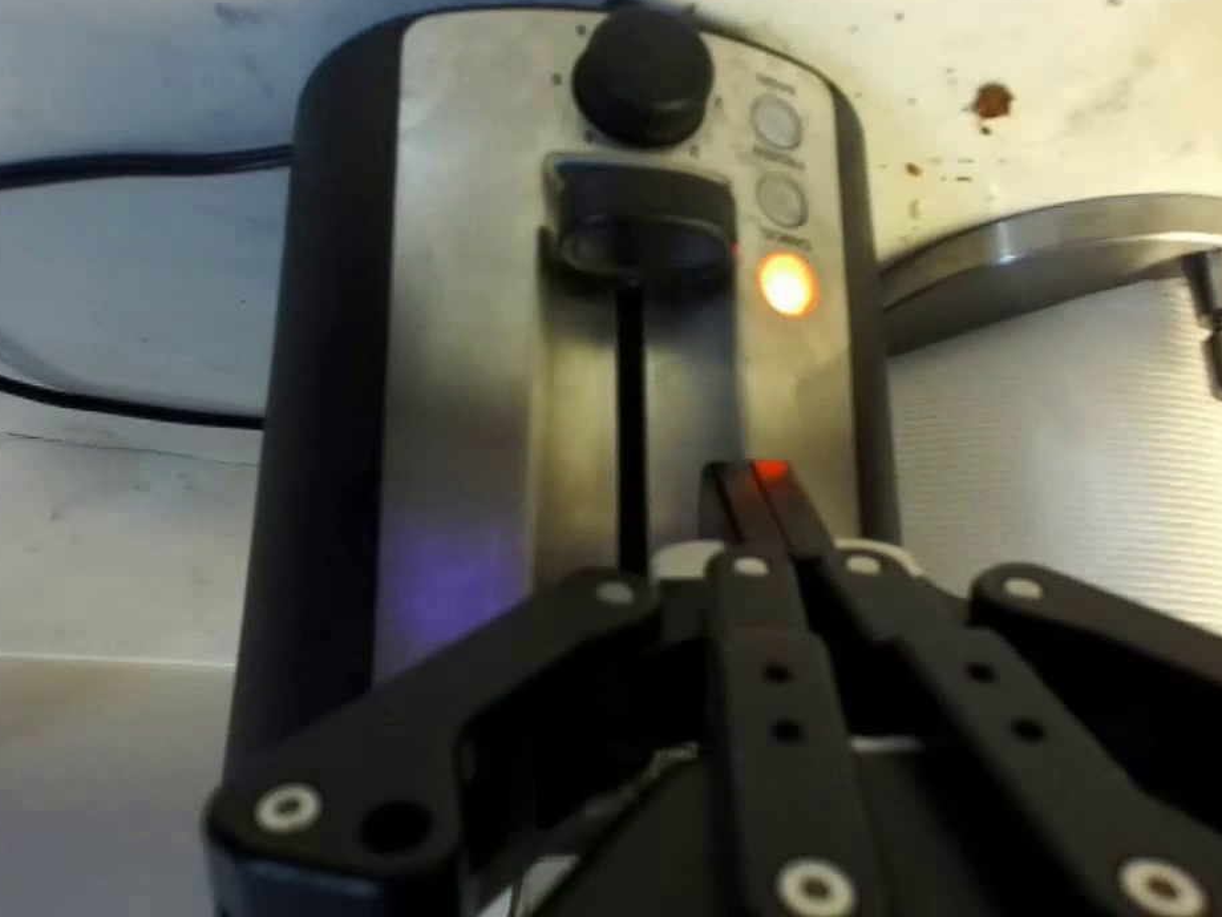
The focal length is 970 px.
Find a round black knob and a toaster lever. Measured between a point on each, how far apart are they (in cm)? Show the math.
Round black knob: pixel (642, 77), depth ≈ 20.1 cm
Toaster lever: pixel (646, 219), depth ≈ 19.2 cm
Gap in the image plane ≈ 3.2 cm
Depth gap = 20.1 - 19.2 = 0.9 cm
Distance = √(gap in the image plane² + depth gap²) = √(3.2² + 0.9²) = 3.3 cm
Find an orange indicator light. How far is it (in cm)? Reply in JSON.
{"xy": [786, 283], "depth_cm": 21.0}
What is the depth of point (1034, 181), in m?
0.301
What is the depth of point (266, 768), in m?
0.091
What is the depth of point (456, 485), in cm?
17.9
